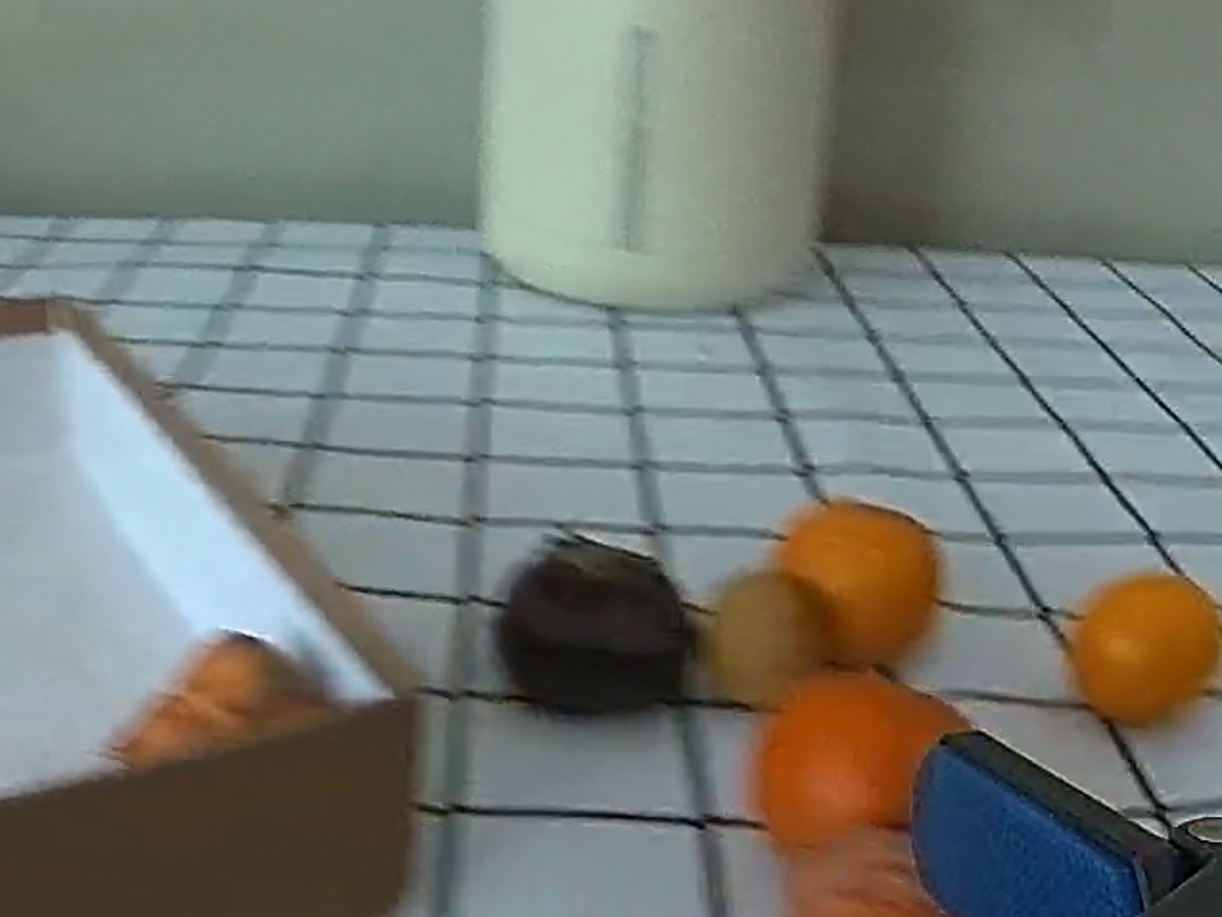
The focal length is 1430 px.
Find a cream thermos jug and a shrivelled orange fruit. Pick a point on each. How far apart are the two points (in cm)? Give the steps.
Cream thermos jug: pixel (657, 54), depth ~ 49.0 cm
Shrivelled orange fruit: pixel (858, 557), depth ~ 29.5 cm
Gap across the image ~ 15.5 cm
Depth gap = 49.0 - 29.5 = 19.5 cm
Straight-line distance = sqrt(gap across the image**2 + depth gap**2) = sqrt(15.5**2 + 19.5**2) = 24.9 cm
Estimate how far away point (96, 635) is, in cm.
30.7
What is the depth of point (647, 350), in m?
0.49
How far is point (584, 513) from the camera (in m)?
0.38
